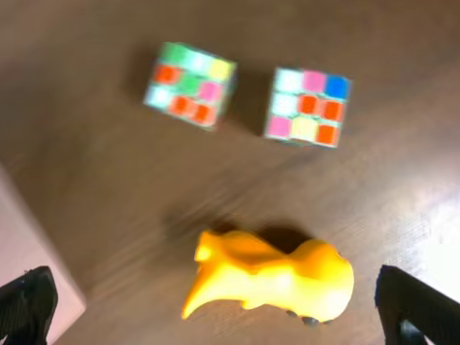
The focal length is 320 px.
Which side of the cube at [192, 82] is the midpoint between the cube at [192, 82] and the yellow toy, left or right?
Right.
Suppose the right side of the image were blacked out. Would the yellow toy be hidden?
Yes.
